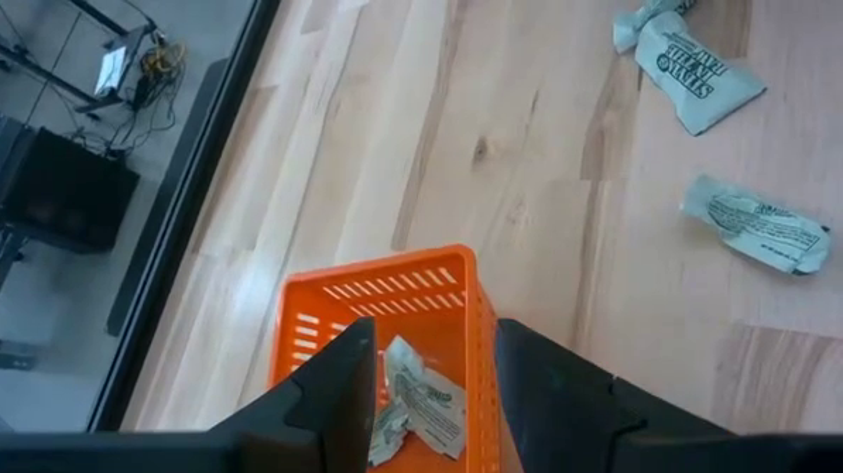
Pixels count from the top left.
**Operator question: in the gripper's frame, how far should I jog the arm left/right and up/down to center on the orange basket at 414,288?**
1 mm left and 37 mm down

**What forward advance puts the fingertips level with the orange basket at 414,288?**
114 mm

